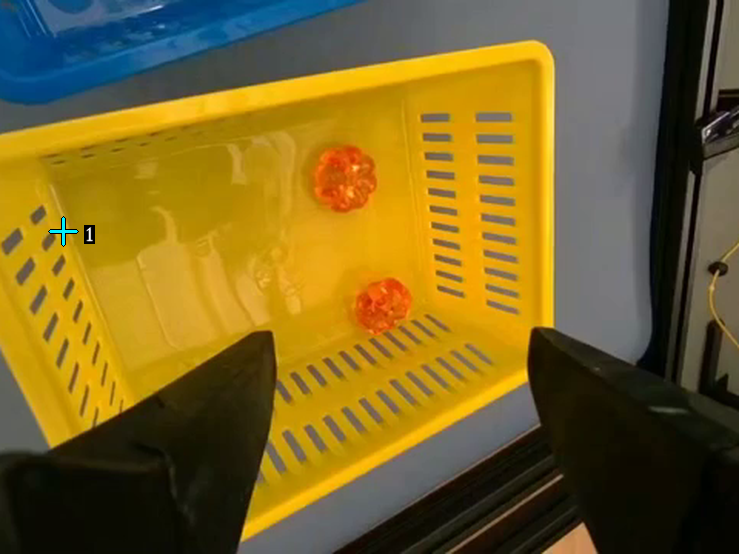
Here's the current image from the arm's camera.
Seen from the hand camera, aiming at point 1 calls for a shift up.
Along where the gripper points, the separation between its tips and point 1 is 41 millimeters.
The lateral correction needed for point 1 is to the left.
